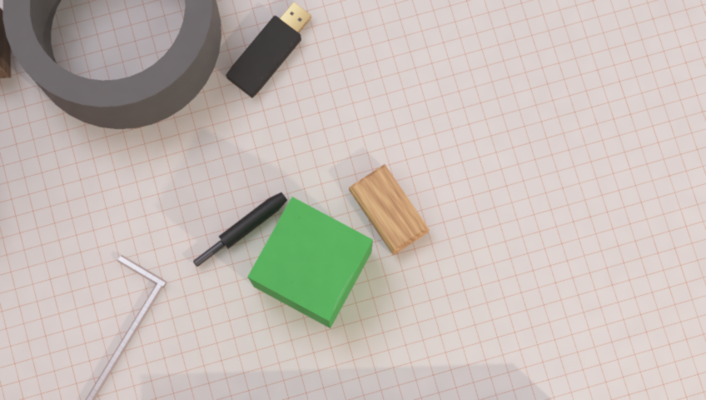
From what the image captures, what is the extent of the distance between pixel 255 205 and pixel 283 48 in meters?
0.08

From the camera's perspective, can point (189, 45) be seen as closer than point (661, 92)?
Yes

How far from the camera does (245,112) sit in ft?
2.33

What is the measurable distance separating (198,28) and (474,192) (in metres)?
0.16

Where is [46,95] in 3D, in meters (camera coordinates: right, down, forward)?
(-0.159, -0.054, 0.713)

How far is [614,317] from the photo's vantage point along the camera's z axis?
2.273ft

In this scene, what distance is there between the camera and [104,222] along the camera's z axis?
70.2cm

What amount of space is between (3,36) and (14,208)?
0.09 metres

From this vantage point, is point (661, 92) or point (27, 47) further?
point (661, 92)

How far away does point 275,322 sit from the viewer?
693mm

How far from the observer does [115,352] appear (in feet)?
2.25

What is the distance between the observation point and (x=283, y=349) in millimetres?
690

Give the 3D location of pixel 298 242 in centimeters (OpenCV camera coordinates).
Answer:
(-2.6, 2.0, 65.5)

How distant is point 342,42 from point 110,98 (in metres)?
0.13

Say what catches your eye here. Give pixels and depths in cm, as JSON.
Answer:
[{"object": "block", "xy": [389, 209], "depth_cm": 69.0}]

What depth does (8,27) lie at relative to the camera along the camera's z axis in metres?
0.67

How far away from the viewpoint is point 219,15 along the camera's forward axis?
71.3 cm
